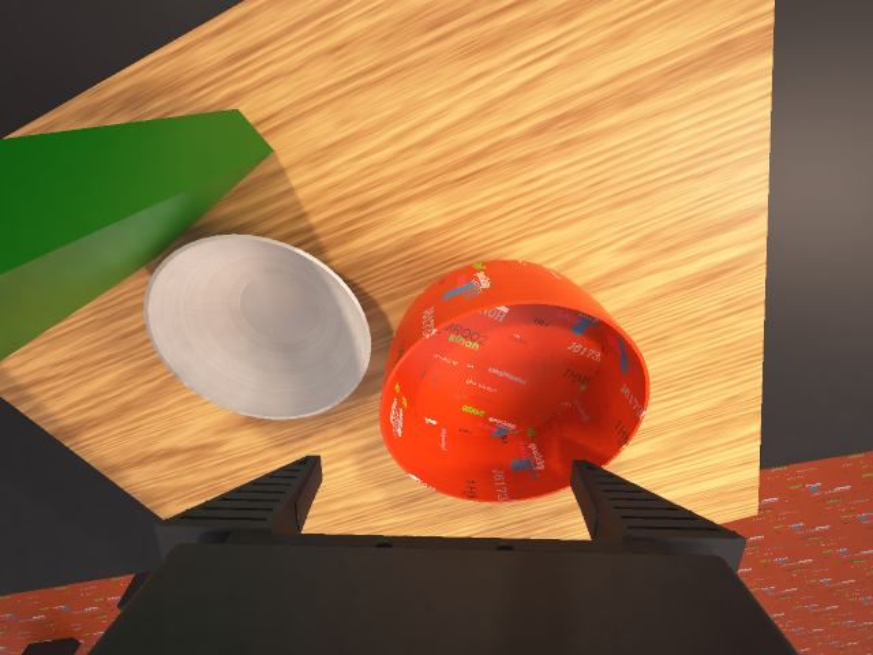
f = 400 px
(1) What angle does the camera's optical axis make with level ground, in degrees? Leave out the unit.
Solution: 59
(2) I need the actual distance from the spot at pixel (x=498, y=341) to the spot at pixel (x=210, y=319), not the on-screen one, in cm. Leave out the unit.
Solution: 15.4
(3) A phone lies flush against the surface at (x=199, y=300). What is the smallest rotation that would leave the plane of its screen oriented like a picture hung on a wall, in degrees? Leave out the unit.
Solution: 48
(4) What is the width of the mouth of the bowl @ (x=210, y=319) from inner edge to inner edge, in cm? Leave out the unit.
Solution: 10.0
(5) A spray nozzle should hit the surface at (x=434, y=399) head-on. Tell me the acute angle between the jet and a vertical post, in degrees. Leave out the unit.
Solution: 0
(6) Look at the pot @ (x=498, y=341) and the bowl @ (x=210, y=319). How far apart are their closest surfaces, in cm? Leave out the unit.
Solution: 0.9
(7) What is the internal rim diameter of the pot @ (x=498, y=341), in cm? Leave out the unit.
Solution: 12.7
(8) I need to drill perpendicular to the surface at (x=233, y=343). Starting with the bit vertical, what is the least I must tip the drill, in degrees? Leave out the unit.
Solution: 39
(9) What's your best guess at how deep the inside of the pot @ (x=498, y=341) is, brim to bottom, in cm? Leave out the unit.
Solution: 4.6
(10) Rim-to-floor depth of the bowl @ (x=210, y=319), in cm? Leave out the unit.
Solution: 3.0
